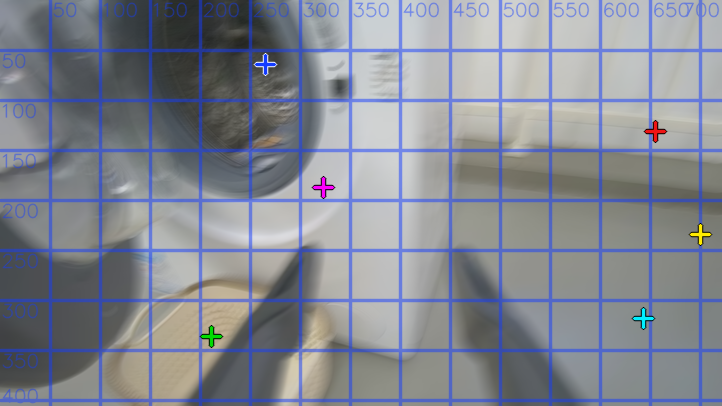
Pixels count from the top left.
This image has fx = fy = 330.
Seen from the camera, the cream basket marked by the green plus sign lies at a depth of 60 centimetres.
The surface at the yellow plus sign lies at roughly 81 centimetres from the camera.
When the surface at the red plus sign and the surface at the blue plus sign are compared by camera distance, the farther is the surface at the red plus sign.
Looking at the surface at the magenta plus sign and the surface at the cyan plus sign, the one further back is the surface at the cyan plus sign.
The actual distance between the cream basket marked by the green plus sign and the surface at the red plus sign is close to 140 centimetres.
